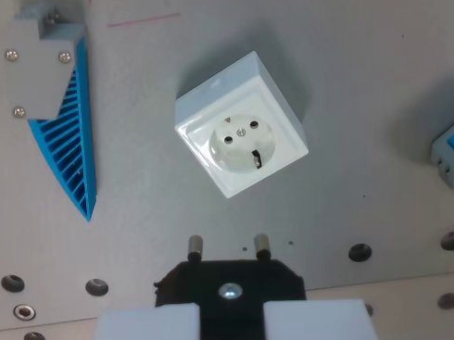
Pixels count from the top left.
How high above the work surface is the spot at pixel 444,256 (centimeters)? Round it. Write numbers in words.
Zero centimetres.
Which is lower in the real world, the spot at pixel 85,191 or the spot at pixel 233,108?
The spot at pixel 85,191.
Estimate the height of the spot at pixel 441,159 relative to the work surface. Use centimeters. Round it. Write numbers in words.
Two centimetres.
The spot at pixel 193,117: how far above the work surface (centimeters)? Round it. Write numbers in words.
Five centimetres.
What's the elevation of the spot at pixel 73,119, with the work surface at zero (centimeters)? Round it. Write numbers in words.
Three centimetres.
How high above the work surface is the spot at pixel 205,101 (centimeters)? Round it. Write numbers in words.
Three centimetres.
